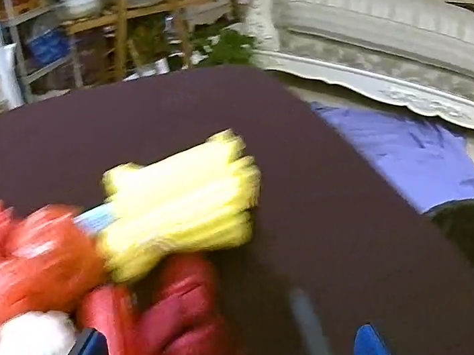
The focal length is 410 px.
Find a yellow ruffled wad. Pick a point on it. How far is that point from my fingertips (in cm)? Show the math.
Where the fingertips would meet: pixel (229, 337), depth ≈ 13.1 cm
Yellow ruffled wad: pixel (182, 203), depth ≈ 17.6 cm
Forward = object depth − fingertip depth = 17.6 − 13.1 = 4.5 cm
Right of the fingertips ≈ -2.0 cm
Down from the fingertips ≈ -4.6 cm
Straight-line distance = √(forward² + right² + down²) = √(4.5² + (-2.0)² + (-4.6)²) = 6.7 cm
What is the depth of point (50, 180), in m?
0.269
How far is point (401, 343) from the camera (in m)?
0.171
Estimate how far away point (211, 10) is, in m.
2.502
